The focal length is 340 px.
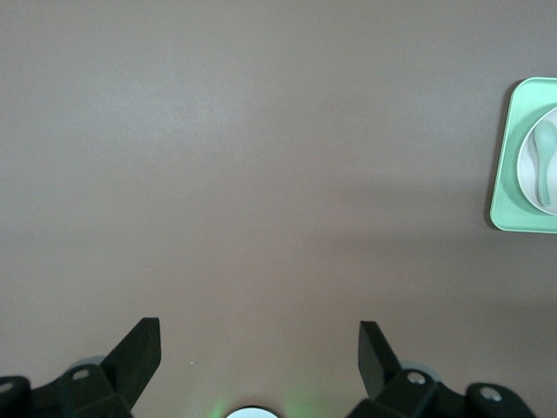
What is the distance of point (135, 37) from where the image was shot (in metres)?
0.563

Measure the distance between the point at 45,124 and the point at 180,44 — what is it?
27.9cm

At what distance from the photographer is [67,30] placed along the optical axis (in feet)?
1.841

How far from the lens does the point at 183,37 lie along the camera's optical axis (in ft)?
1.843

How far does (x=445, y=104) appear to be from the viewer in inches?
22.79

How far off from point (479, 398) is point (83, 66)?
2.262 ft

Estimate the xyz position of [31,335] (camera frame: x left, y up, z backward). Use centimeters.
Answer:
(50.1, -24.7, -67.1)

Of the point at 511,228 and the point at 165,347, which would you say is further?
the point at 165,347

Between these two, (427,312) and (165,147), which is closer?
(165,147)

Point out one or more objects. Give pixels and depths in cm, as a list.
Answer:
- tray [507,174]: 59.6 cm

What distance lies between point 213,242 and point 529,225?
58.4 centimetres

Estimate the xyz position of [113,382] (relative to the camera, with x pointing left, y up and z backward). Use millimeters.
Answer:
(56, -57, -112)

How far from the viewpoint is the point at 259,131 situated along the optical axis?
0.591 metres

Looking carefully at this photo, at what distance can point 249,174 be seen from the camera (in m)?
0.605

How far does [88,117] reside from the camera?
0.589 meters

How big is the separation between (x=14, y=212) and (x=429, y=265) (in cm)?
78.4

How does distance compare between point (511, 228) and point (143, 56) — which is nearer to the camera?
point (143, 56)

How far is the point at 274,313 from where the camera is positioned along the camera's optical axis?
65.6cm
